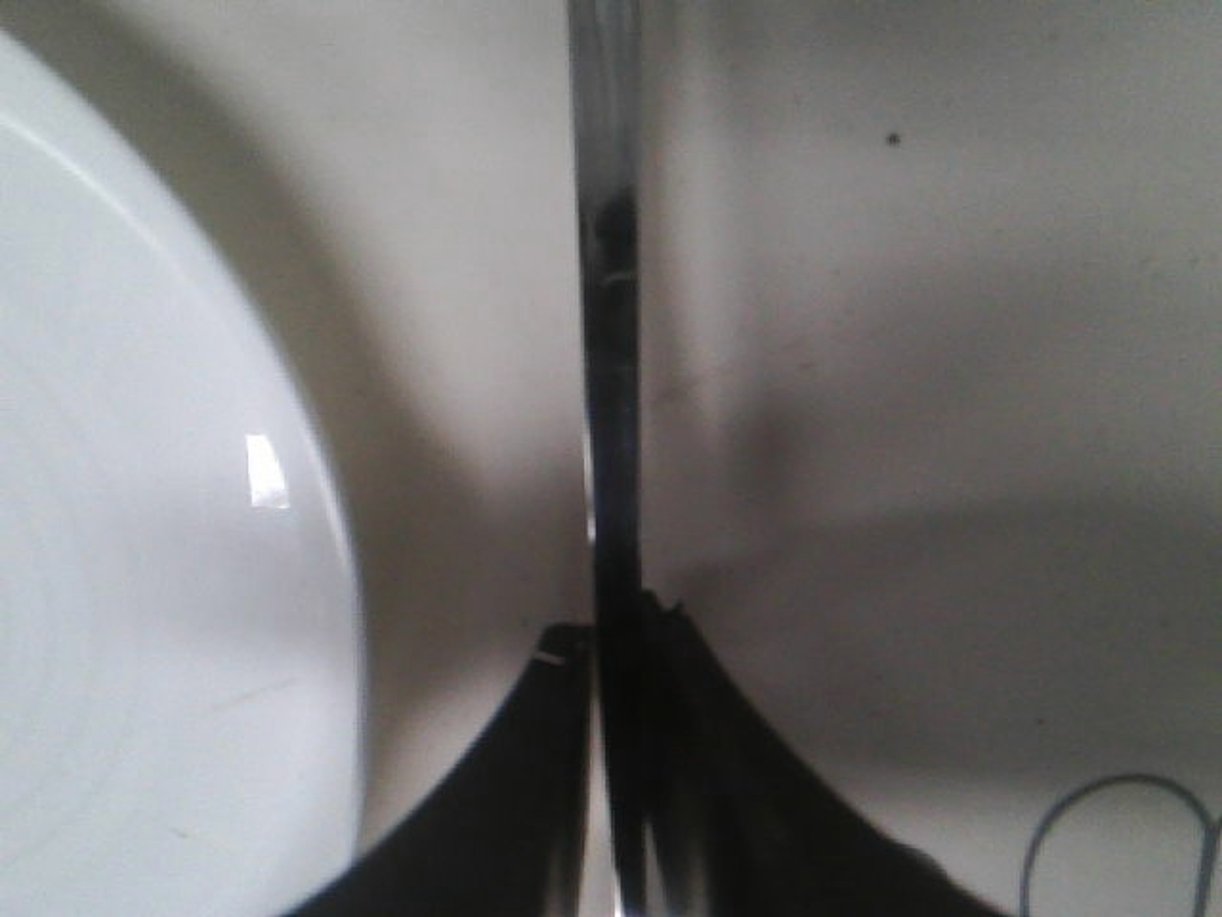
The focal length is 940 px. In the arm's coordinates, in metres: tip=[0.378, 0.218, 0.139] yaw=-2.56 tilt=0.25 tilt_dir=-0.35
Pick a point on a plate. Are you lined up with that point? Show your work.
Plate: pixel (134, 575)
Spot straight below the gripper: (631, 687)
Gap right in the picture ≈ -0.072 m
Gap up in the picture ≈ 0.011 m
Picture right, in the arm's axes = (cos(yaw), sin(yaw)) = (cos(-2.56), sin(-2.56)) = (-0.836, -0.549)
Picture up, in the arm's axes = (-sin(yaw), cos(yaw)) = (0.549, -0.836)
Move = gap right × picture right + gap up × picture up = -0.072 × (-0.836, -0.549) + 0.011 × (0.549, -0.836) = (0.066, 0.030) m
Target = tip + move = (0.378, 0.218) + (0.066, 0.030) = (0.444, 0.248) m
Length of the move = √(0.066² + 0.030²) = 0.072 m
Lined up (within 0.02 m)? 0.072 ≥ 0.02, so no
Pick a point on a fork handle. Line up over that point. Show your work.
Fork handle: pixel (608, 287)
Spot straight below the gripper: (631, 687)
Gap right in the picture ≈ -0.004 m
Gap up in the picture ≈ 0.050 m
Picture right, in the arm's axes = (cos(yaw), sin(yaw)) = (cos(-2.56), sin(-2.56)) = (-0.836, -0.549)
Picture up, in the arm's axes = (-sin(yaw), cos(yaw)) = (0.549, -0.836)
Move = gap right × picture right + gap up × picture up = -0.004 × (-0.836, -0.549) + 0.050 × (0.549, -0.836) = (0.031, -0.040) m
Target = tip + move = (0.378, 0.218) + (0.031, -0.040) = (0.409, 0.178) m
Length of the move = √(0.031² + (-0.040)²) = 0.051 m
Lined up before the move (within 0.02 m)? 0.051 ≥ 0.02, so no
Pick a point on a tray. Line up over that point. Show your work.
Tray: pixel (153, 516)
Spot straight below the gripper: (631, 687)
Gap right in the picture ≈ -0.068 m
Gap up in the picture ≈ 0.020 m
Picture right, in the arm's axes = (cos(yaw), sin(yaw)) = (cos(-2.56), sin(-2.56)) = (-0.836, -0.549)
Picture up, in the arm's axes = (-sin(yaw), cos(yaw)) = (0.549, -0.836)
Move = gap right × picture right + gap up × picture up = -0.068 × (-0.836, -0.549) + 0.020 × (0.549, -0.836) = (0.068, 0.021) m
Target = tip + move = (0.378, 0.218) + (0.068, 0.021) = (0.446, 0.239) m
Length of the move = √(0.068² + 0.021²) = 0.071 m
Lined up before the move (within 0.02 m)? 0.071 ≥ 0.02, so no
